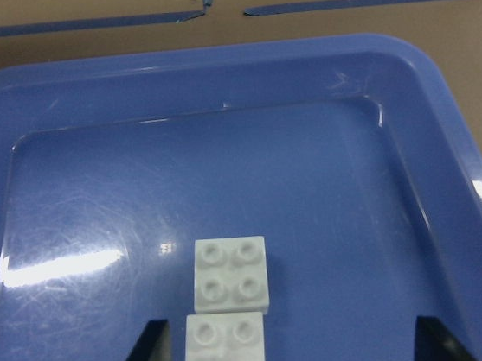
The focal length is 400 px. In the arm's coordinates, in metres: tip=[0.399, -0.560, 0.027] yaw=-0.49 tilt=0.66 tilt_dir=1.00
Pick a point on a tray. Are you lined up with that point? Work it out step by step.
Tray: at (326, 146)
Going straight down, the gripper lands at: (283, 340)
Gap right in the image ≈ 0.030 m
Gap up in the image ≈ 0.107 m
Image right, in the arm's axes = (cos(yaw), sin(yaw)) = (cos(-0.49), sin(-0.49)) = (0.882, -0.471)
Image up, in the arm's axes = (-sin(yaw), cos(yaw)) = (0.471, 0.882)
Move = gap right × image right + gap up × image up = 0.030 × (0.882, -0.471) + 0.107 × (0.471, 0.882) = (0.077, 0.080) m
Target = tip + move = (0.399, -0.560) + (0.077, 0.080) = (0.476, -0.480) m
Distance to move = √(0.077² + 0.080²) = 0.111 m
Lined up (within 0.02 m)? 0.111 ≥ 0.02, so no
